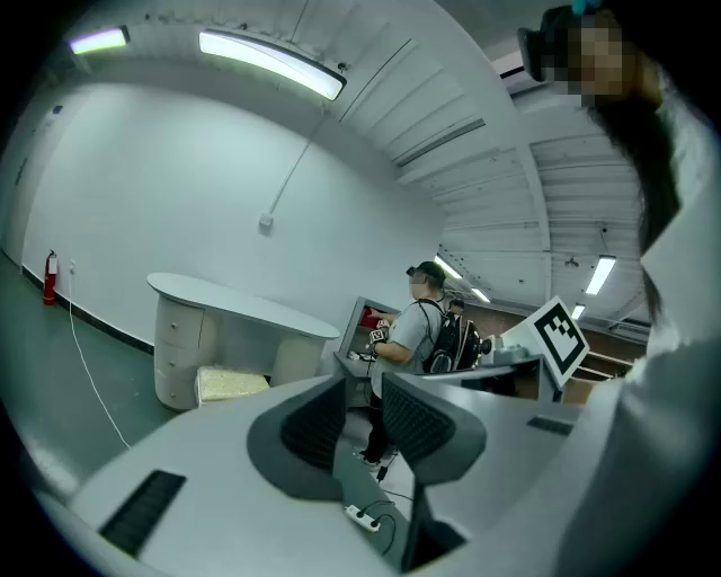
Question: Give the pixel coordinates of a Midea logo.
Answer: I can't spot any Midea logo.

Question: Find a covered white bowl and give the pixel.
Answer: I don't see a covered white bowl.

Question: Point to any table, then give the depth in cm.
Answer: (237, 302), 86 centimeters

